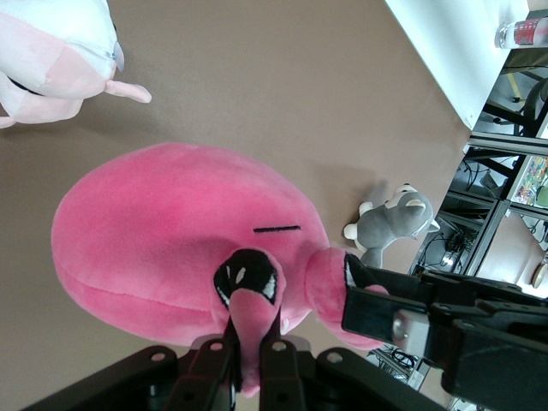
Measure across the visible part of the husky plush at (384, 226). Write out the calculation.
Physical size ≈ 19.4 cm
Edge pixels: (356, 245), (427, 199)
Size in pixels = sqrt((427 - 356)^2 + (245 - 199)^2) = 85 px
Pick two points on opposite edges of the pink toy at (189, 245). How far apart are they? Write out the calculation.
Physical size ≈ 20.0 cm
Edge pixels: (74, 185), (380, 344)
Size in pixels = sqrt((380 - 74)^2 + (344 - 185)^2) = 345 px
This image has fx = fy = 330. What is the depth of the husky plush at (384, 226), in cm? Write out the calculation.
Distance = focal length * physical size / size in pixels = 330 * 19.4 / 85 = 75.3 cm
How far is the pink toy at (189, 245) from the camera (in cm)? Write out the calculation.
Distance = focal length * physical size / size in pixels = 330 * 20.0 / 345 = 19.1 cm
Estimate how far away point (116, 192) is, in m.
0.19
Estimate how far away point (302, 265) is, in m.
0.20
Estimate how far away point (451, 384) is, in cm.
15.3
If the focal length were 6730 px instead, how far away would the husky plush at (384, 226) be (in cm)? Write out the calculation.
Distance = focal length * physical size / size in pixels = 6730 * 19.4 / 85 = 1536.0 cm
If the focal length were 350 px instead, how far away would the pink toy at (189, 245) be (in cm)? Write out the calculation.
Distance = focal length * physical size / size in pixels = 350 * 20.0 / 345 = 20.3 cm
